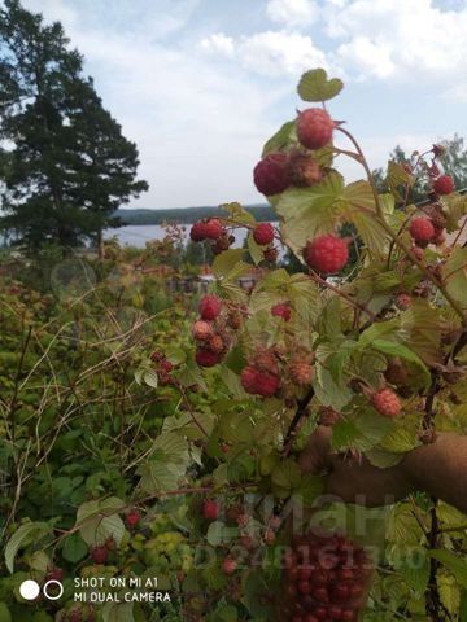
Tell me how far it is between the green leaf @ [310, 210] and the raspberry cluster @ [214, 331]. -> 13.8 centimetres
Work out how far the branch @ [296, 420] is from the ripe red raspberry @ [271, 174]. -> 17.6 centimetres
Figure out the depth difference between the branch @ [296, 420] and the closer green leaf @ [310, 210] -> 9.8 centimetres
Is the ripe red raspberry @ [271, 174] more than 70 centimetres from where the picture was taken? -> No
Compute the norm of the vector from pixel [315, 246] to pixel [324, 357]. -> 7.0 centimetres
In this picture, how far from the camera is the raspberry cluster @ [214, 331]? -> 55.4 centimetres
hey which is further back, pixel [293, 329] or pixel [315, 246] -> Pixel [293, 329]
